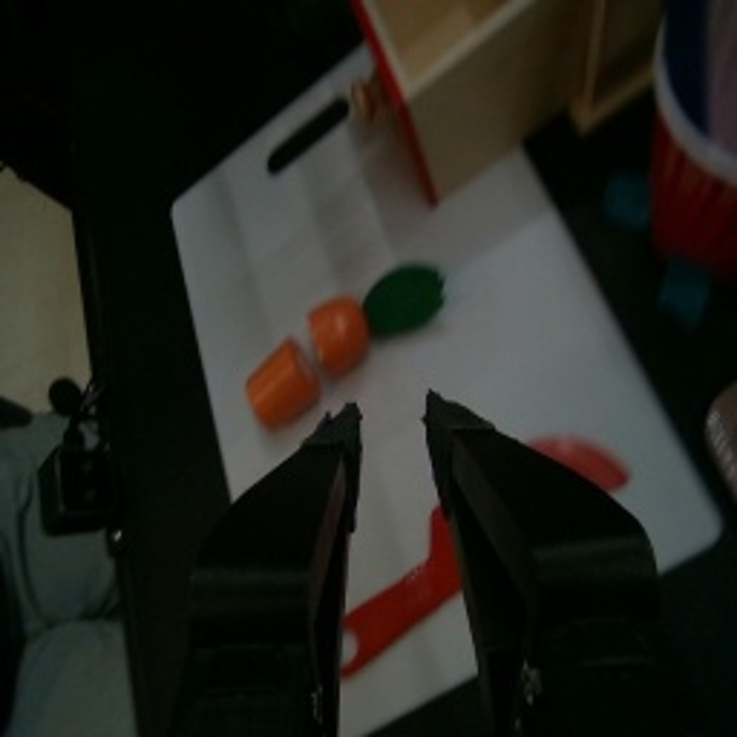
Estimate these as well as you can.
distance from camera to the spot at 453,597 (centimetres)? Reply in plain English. 24.7cm, roughly.
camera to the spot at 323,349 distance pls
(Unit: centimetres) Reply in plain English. 27.8cm from the camera.
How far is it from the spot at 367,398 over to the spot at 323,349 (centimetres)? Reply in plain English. I'd say 3.7cm.
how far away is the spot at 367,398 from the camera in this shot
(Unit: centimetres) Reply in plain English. Depth: 28.9cm.
